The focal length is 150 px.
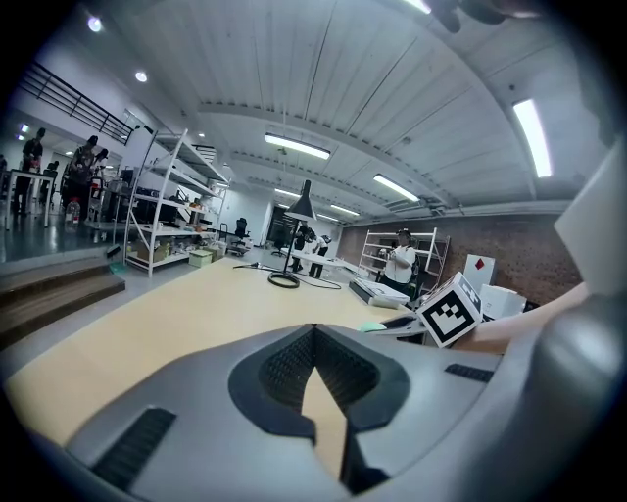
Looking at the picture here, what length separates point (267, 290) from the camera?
1.729 ft

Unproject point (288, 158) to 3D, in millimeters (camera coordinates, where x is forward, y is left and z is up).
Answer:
(3600, 655, 2529)

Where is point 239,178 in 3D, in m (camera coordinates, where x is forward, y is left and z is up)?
(4.747, 2.654, 2.642)

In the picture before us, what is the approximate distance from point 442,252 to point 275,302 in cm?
433.6

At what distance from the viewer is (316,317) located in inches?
17.07

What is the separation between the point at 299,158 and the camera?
3.491 m

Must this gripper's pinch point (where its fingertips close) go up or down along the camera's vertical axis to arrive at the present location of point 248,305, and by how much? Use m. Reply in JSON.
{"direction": "down", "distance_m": 0.099}

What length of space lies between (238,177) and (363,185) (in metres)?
4.315

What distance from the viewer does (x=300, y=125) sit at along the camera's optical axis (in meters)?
2.041

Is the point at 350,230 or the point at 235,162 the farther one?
the point at 350,230

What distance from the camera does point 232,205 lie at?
5.100 m

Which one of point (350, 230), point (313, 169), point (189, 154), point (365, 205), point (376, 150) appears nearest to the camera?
point (189, 154)

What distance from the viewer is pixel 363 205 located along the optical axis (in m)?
4.962

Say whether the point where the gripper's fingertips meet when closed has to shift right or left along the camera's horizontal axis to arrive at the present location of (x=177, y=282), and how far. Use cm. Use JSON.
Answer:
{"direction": "left", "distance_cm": 40.9}

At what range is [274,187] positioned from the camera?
505.8 cm

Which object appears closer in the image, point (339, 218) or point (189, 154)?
point (189, 154)

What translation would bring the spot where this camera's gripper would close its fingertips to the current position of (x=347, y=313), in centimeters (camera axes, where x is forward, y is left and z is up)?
(40.4, -11.9, -17.3)

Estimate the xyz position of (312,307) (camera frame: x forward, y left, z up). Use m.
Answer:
(0.495, 0.003, -0.193)

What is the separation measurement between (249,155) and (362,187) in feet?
11.719

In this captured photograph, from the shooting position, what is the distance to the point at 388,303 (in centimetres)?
64.5

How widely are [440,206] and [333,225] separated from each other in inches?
141.42

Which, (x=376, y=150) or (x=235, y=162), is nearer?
(x=376, y=150)

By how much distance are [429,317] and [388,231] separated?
5643 millimetres

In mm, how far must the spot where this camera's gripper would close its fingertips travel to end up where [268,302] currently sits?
379

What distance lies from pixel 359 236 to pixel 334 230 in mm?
968

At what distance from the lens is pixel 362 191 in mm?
4459

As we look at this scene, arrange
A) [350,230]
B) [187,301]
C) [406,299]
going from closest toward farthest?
[187,301] < [406,299] < [350,230]
